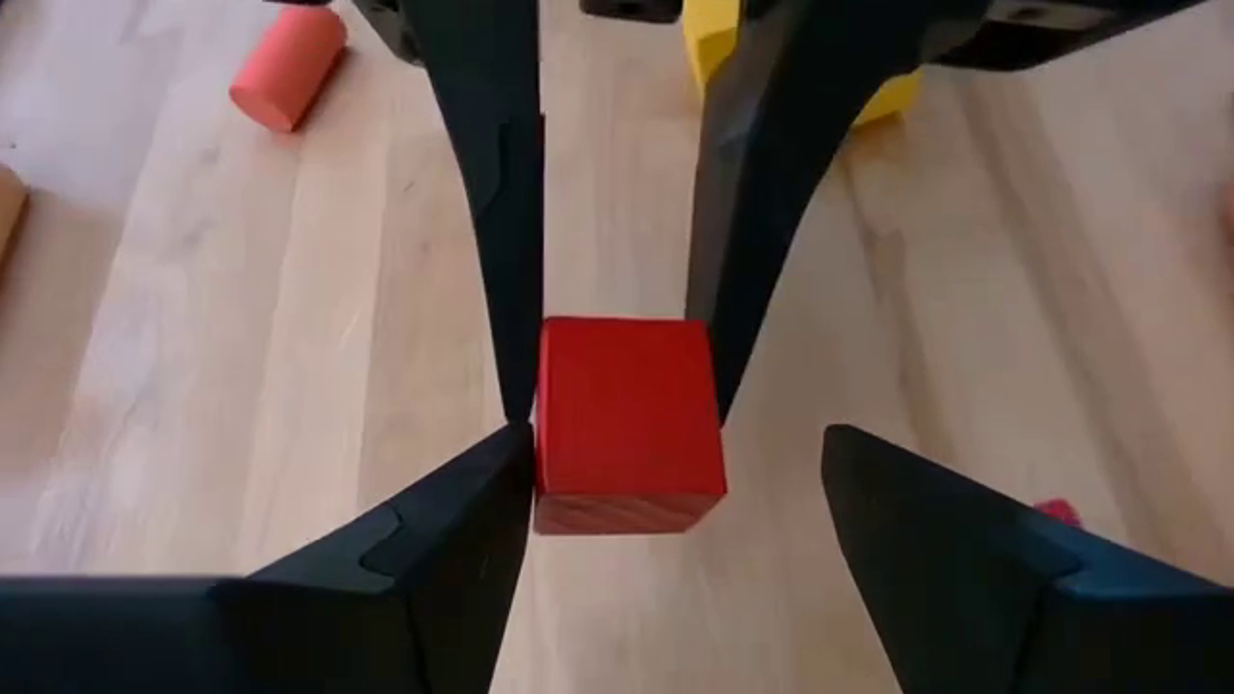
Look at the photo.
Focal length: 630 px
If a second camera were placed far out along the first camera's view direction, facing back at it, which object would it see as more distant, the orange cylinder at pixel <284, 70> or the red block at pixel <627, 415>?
the red block
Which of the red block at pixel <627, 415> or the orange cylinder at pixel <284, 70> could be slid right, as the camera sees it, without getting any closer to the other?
the red block
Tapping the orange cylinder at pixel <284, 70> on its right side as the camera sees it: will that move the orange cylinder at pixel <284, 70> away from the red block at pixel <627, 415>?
yes
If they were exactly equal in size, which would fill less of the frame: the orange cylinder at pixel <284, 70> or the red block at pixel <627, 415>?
the orange cylinder
